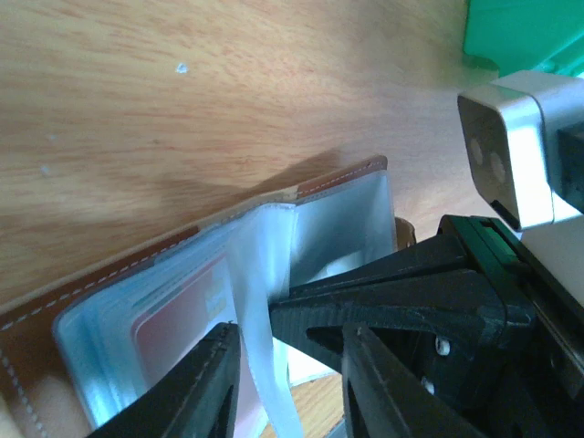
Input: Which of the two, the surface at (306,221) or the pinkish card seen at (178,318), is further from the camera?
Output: The surface at (306,221)
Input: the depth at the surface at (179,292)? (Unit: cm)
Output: 10.5 cm
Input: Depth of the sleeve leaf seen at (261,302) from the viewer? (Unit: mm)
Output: 131 mm
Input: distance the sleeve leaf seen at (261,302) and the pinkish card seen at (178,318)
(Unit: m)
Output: 0.034 m
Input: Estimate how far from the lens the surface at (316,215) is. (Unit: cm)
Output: 15.1 cm
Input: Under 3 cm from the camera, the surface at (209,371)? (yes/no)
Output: No
